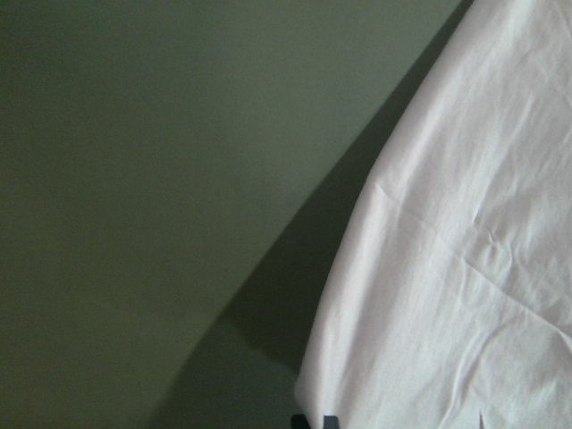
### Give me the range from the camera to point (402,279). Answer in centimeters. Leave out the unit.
21.2

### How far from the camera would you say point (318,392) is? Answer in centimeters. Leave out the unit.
16.3

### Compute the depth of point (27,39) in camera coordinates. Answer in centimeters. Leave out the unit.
19.3

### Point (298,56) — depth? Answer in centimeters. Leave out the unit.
21.1

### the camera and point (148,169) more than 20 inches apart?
nope

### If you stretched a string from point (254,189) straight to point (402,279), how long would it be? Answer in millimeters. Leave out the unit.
88

